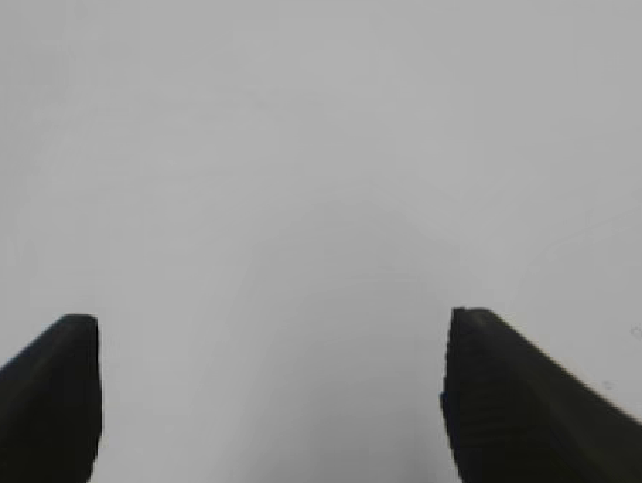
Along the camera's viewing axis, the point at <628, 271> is 41.0 cm out.
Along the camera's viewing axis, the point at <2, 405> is 8.6 cm out.
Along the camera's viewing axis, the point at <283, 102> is 47.8 cm out.
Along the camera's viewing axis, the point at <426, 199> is 43.5 cm out.
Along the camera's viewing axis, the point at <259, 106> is 47.5 cm out.
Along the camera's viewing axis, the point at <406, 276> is 40.5 cm out.
